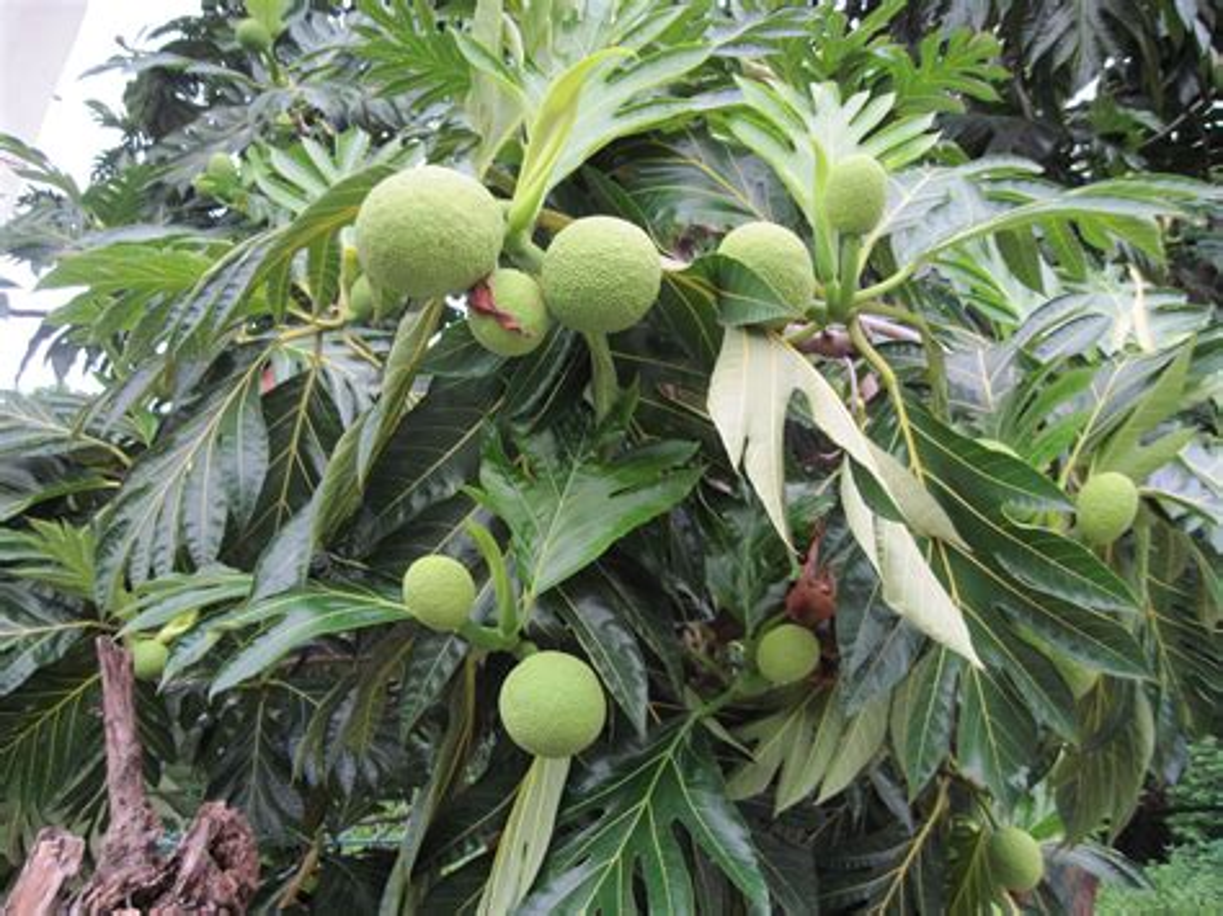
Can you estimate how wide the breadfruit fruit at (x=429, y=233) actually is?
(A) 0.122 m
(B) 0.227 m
A
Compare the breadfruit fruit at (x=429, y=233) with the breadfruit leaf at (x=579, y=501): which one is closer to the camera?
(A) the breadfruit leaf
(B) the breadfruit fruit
B
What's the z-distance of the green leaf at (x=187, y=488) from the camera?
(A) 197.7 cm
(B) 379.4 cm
A
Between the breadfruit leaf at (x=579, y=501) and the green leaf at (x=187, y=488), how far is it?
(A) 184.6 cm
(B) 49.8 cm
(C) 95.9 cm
B
